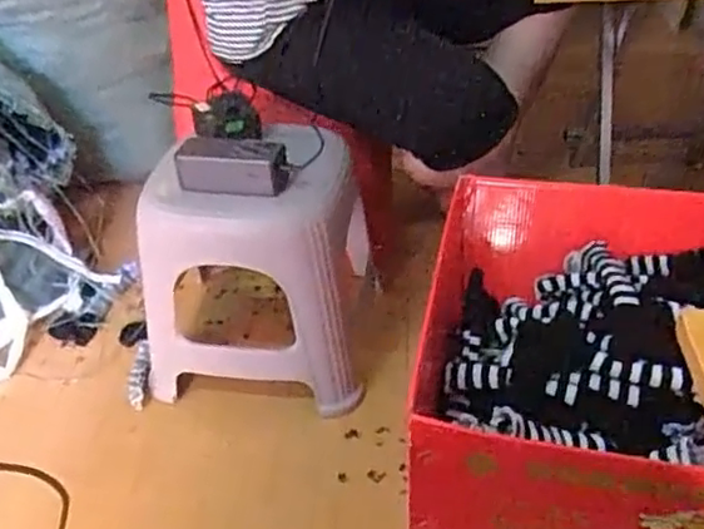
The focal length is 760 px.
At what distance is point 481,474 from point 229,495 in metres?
0.52

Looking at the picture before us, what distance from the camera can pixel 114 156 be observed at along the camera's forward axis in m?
1.64

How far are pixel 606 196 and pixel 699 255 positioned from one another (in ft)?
0.38

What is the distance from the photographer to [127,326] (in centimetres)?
121.4

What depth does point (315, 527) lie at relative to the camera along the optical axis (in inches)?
37.70

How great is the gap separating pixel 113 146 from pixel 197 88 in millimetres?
418

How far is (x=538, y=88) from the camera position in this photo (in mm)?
1611

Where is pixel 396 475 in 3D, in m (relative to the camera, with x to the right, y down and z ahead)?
(0.057, 0.271, 0.968)

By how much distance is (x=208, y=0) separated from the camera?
3.913 feet

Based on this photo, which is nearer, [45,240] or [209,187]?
[209,187]

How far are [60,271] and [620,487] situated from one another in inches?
40.35

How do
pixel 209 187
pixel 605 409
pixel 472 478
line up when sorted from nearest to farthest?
pixel 472 478
pixel 605 409
pixel 209 187

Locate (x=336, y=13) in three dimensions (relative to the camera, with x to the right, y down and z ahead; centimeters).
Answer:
(-2.4, -38.0, 114.2)

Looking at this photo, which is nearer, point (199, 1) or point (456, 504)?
point (456, 504)

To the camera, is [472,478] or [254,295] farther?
[254,295]

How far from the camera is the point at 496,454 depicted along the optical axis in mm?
563

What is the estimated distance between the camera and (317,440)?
1037 millimetres

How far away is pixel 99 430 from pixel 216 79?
0.59 metres

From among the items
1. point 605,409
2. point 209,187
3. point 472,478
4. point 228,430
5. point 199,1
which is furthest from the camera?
point 199,1

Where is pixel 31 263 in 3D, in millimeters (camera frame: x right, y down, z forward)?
(-538, -1, 1268)

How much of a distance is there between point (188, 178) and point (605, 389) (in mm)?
564

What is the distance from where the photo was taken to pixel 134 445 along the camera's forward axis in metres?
1.06

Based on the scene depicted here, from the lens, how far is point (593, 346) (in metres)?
0.67
